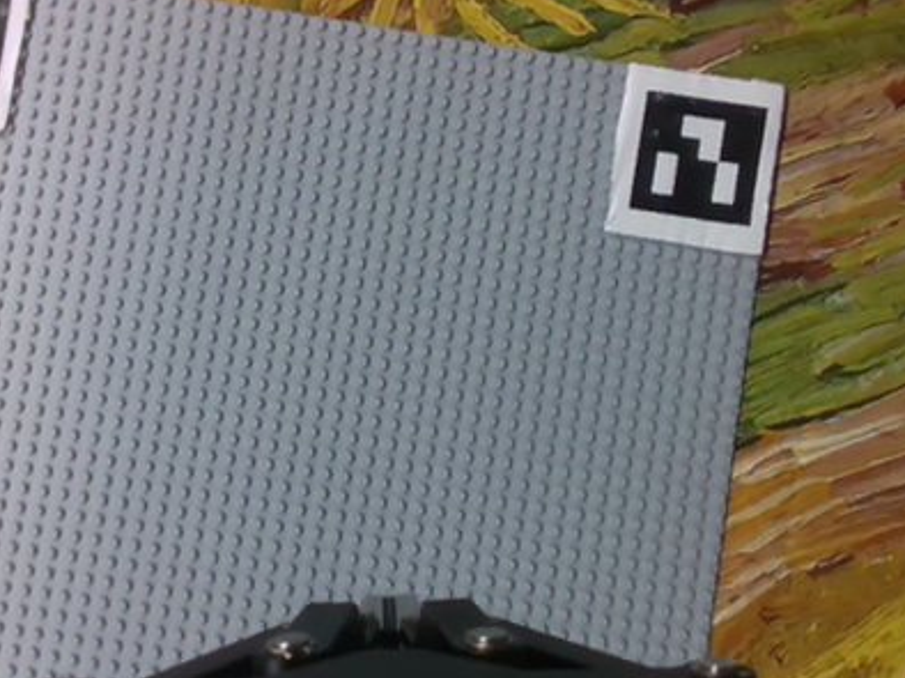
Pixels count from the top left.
The corner marker tag at pixel (701, 122) has a depth from the camera of 16.8 inches.
The real width of the corner marker tag at pixel (701, 122) is roughly 2.6 inches.
